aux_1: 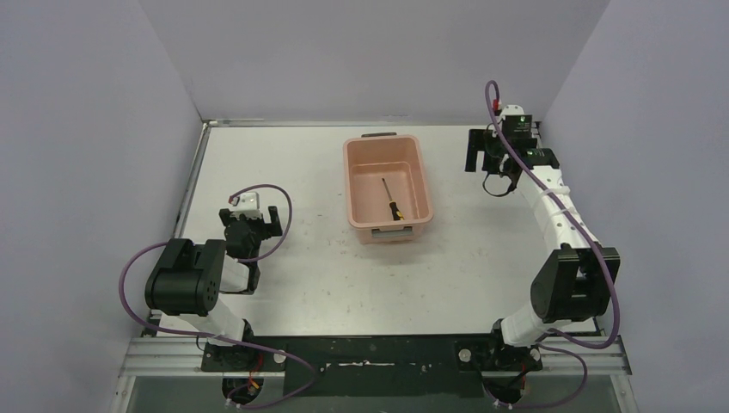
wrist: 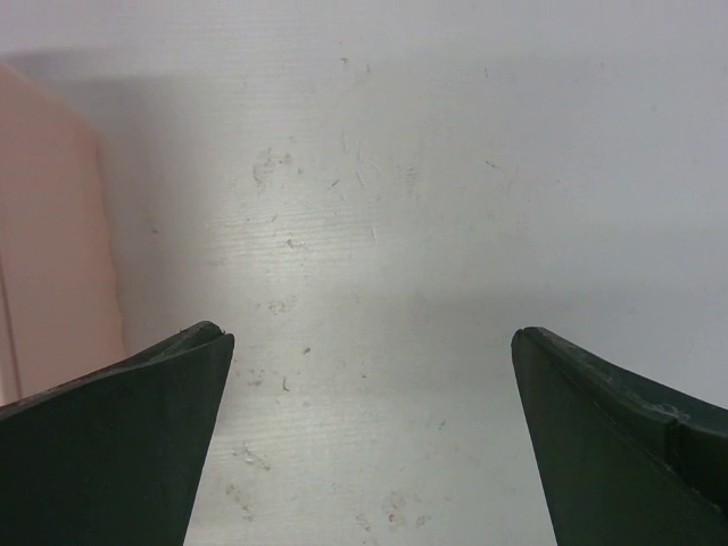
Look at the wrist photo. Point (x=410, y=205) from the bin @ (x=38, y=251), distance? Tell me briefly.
Approximately 212mm.
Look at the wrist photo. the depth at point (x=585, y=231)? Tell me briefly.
Around 330mm.
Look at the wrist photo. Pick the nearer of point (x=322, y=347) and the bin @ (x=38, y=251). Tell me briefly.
The bin @ (x=38, y=251) is in front.
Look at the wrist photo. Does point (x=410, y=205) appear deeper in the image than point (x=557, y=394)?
Yes
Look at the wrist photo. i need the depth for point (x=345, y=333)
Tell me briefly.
It's roughly 337mm from the lens.
